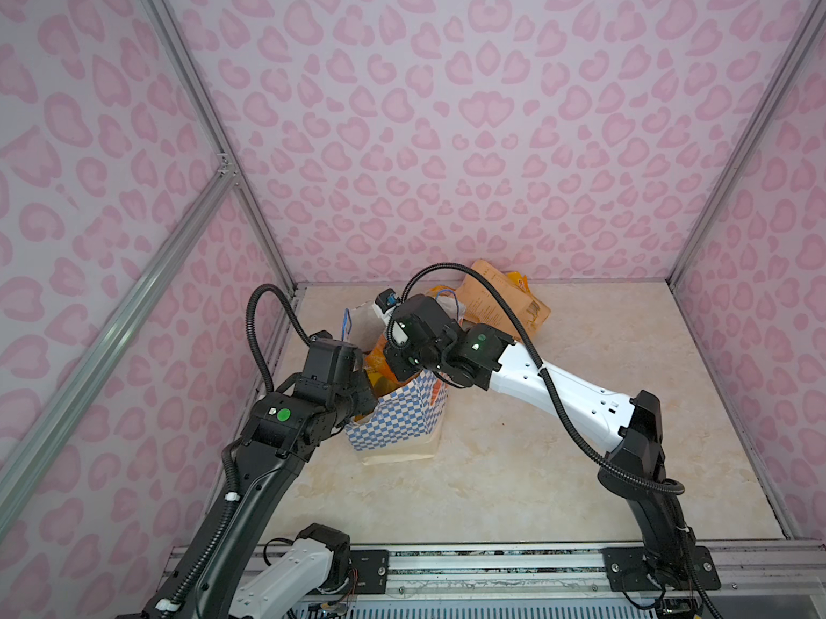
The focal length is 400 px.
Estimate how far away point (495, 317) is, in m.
1.066
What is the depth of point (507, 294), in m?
1.078
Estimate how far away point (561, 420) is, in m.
0.474
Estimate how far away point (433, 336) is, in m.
0.570
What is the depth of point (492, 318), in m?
1.066
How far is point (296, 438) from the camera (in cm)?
45.2
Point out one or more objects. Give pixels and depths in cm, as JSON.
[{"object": "yellow orange snack behind pouch", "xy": [515, 275], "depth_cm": 118.4}, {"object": "aluminium frame strut", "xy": [198, 215], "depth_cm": 80.5}]
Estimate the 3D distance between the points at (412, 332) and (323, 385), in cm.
13.9
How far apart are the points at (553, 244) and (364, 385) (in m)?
0.741
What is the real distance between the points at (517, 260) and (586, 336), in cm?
30.2
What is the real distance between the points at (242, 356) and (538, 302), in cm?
77.9
